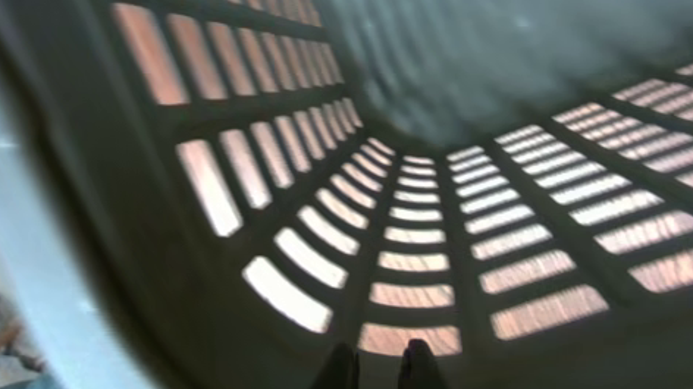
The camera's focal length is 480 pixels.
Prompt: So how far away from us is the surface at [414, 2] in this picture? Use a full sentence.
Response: The surface at [414, 2] appears at a camera distance of 31.6 centimeters.

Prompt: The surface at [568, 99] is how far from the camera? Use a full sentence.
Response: The estimated depth of the surface at [568, 99] from the camera is 30.5 centimeters.

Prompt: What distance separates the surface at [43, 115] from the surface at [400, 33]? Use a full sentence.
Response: The actual distance between the surface at [43, 115] and the surface at [400, 33] is close to 27.3 centimeters.

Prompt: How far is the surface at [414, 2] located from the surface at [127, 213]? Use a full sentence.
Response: The straight-line distance between the surface at [414, 2] and the surface at [127, 213] is 27.3 centimeters.

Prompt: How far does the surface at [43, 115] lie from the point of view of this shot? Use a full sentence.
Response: The surface at [43, 115] sits 8.4 centimeters from the camera.

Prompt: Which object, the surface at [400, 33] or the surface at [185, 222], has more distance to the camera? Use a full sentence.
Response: Of the surface at [400, 33] and the surface at [185, 222], the more distant from the viewpoint is the surface at [400, 33].

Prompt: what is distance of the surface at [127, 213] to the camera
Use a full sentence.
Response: Judging by eye, the surface at [127, 213] is 9.4 centimeters from the camera.

